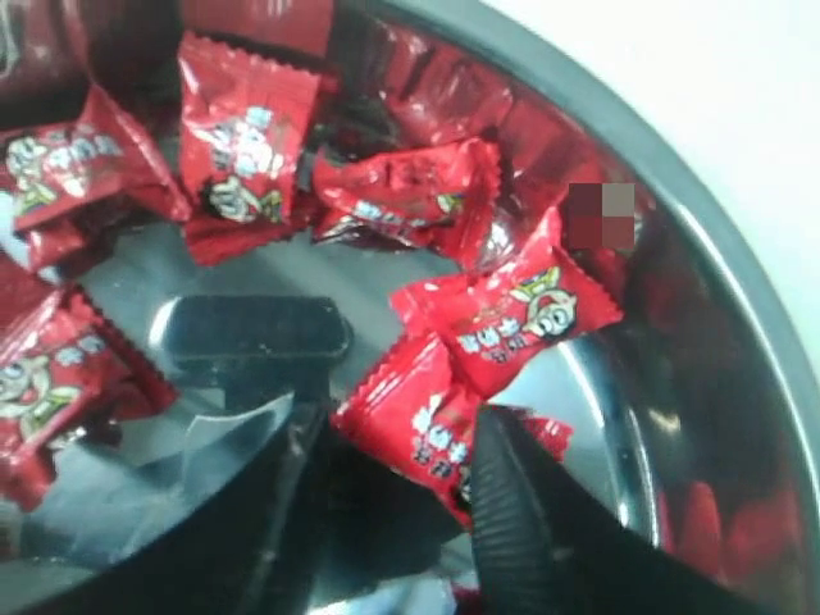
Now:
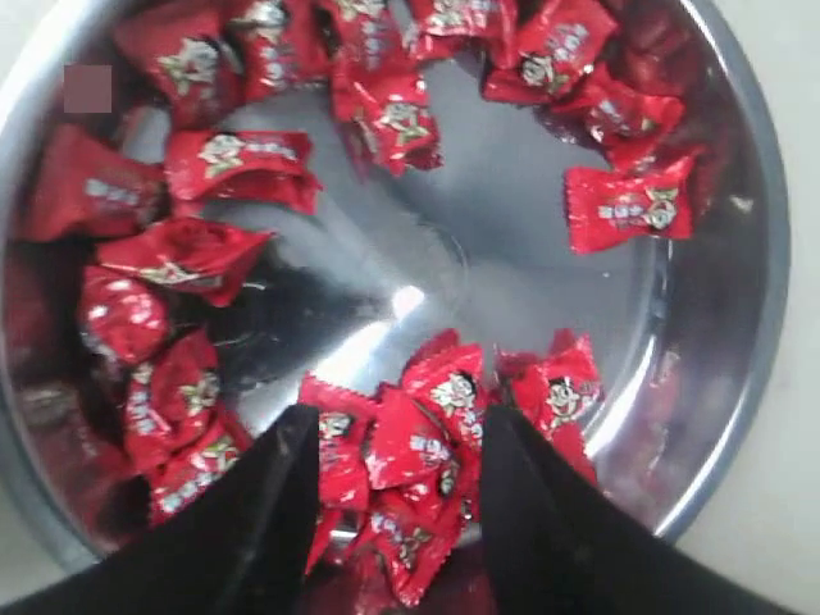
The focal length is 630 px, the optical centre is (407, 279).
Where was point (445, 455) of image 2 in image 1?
out of view
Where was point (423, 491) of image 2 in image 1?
out of view
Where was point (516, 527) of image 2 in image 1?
on the gripper
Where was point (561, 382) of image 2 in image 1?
out of view
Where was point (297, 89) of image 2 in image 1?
out of view
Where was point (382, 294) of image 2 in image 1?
out of view
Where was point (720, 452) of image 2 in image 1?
out of view
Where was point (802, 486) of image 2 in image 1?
out of view
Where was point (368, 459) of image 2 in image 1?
out of view
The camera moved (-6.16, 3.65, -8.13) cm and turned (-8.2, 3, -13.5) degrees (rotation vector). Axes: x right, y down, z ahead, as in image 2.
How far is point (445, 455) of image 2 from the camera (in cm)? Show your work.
Match in image 1: out of view, so can't triangulate
Depth by eye ≈ 20.0 cm
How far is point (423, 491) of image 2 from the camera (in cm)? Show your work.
Match in image 1: out of view, so can't triangulate
Depth by eye ≈ 20.2 cm
